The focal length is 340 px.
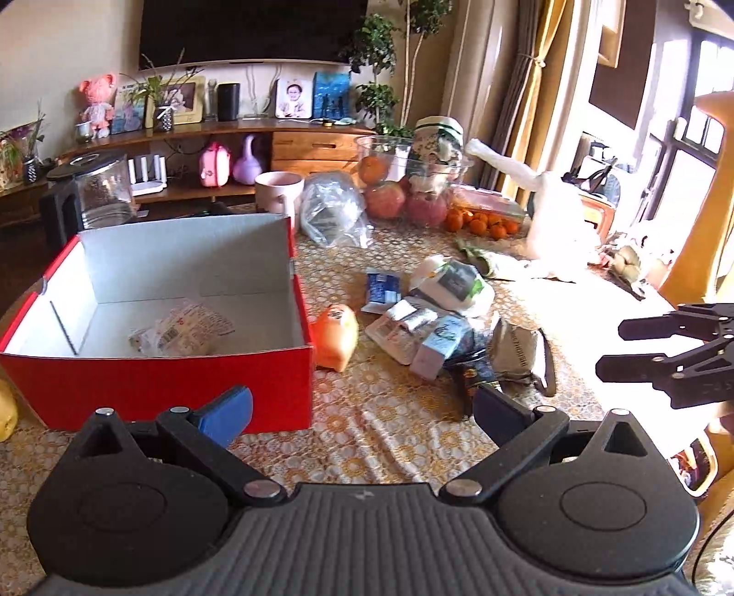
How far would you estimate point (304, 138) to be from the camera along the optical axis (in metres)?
1.511

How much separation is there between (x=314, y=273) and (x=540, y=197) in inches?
17.25

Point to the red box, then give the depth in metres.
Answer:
(161,381), 0.205 metres

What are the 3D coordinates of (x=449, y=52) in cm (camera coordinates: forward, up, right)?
(150.3, 141.9, 48.4)

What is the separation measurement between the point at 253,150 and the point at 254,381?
1.631 metres

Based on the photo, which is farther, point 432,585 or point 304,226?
point 304,226

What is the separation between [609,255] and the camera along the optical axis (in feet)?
2.265

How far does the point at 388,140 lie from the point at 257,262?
1.535 feet

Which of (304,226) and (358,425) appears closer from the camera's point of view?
(358,425)

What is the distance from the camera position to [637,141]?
64.33 inches

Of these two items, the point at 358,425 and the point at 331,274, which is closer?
the point at 358,425

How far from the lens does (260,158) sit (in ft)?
5.163

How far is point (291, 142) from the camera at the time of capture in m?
1.505

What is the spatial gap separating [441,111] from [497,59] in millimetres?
459

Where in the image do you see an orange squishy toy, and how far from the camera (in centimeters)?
[335,337], 33.4 centimeters

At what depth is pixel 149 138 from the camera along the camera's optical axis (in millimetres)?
1287

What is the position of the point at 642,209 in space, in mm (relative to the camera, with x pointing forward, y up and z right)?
(2053, 796, 2310)

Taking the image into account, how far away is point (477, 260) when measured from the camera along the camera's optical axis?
576 mm

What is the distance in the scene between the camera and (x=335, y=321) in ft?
1.121
